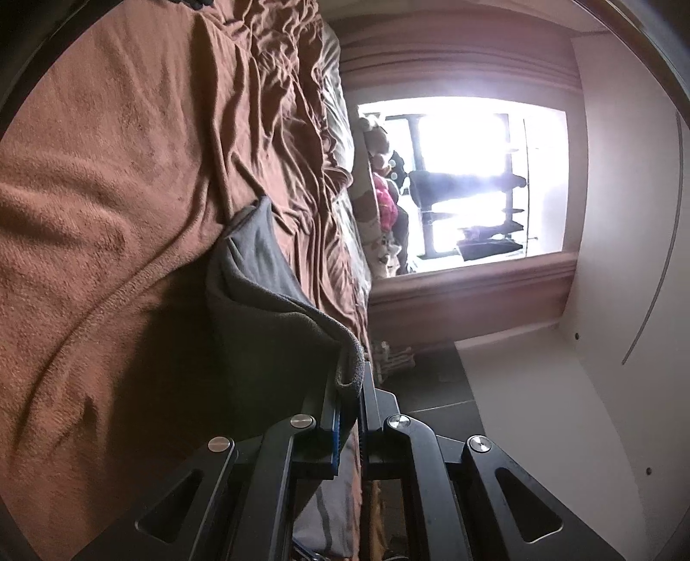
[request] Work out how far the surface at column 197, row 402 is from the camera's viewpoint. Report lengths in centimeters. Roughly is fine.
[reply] Depth: 16 cm.
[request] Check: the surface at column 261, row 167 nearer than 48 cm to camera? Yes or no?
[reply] Yes
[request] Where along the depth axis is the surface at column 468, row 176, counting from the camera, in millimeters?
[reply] 1788 mm, roughly.
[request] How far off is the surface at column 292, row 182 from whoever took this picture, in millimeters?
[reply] 506 mm or so.
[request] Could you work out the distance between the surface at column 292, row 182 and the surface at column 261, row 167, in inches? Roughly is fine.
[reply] Looks like 6 in.
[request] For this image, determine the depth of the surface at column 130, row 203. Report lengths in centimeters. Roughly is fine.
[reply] 11 cm.
